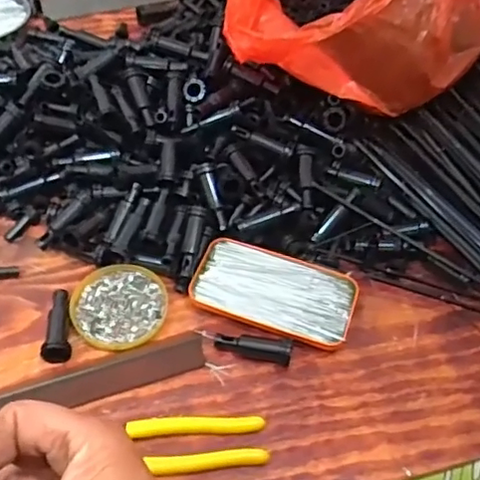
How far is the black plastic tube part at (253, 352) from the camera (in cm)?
50.8
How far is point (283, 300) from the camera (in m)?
0.531
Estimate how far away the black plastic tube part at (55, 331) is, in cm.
50.9
